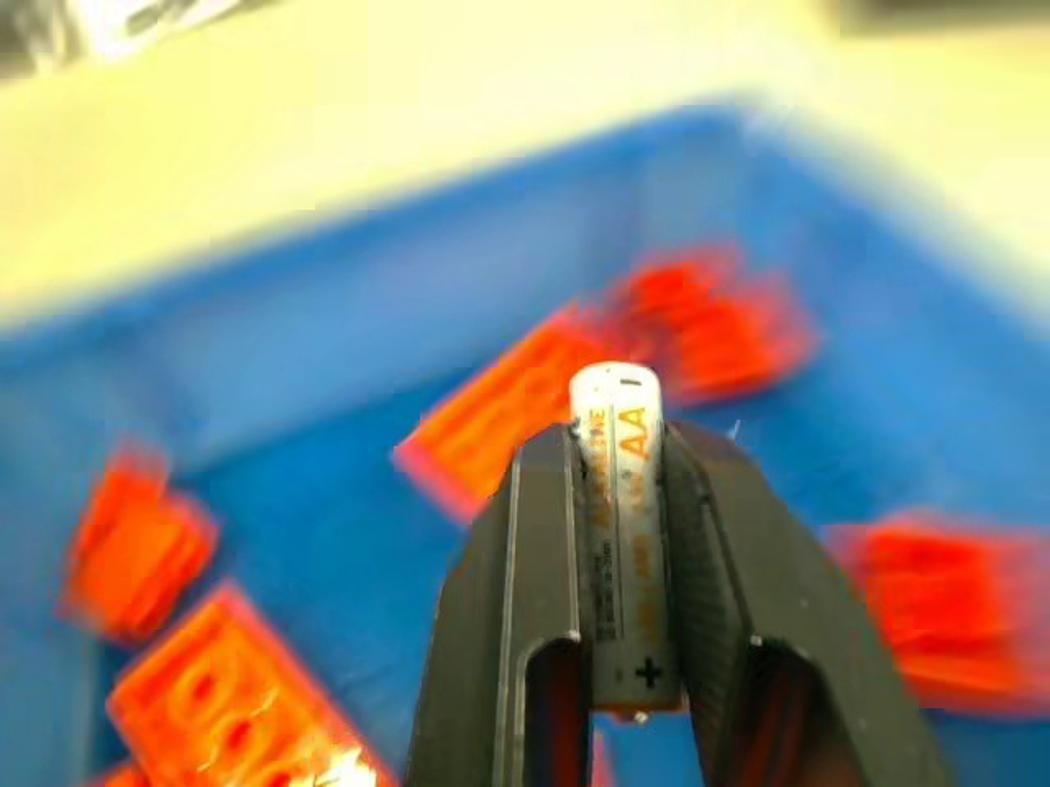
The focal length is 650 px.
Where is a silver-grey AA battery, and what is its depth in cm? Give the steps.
Position in the image: (622, 522)
Opposite edges: (613, 362), (635, 709)
Size in pixels = √((635 - 613)² + (709 - 362)²) = 348 px
Actual size ≈ 4.5 cm
Distance from the camera = focal length · actual size / size in pixels = 650 · 4.5 / 348 = 8.4 cm
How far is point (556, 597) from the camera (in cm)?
6.1
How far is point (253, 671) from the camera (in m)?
0.146
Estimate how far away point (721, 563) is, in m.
0.063
